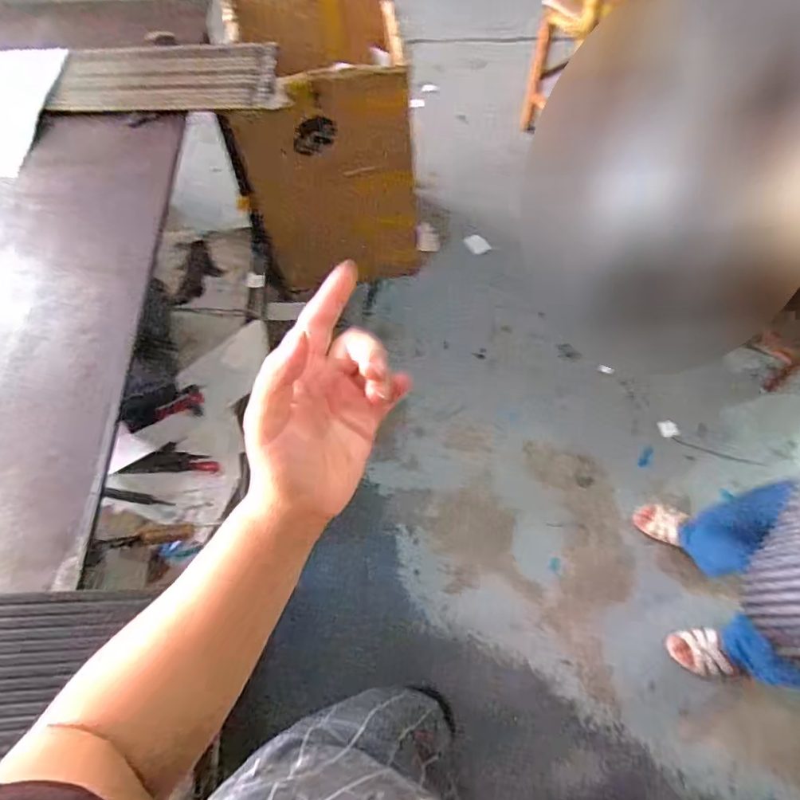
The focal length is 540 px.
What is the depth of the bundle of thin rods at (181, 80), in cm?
89.9
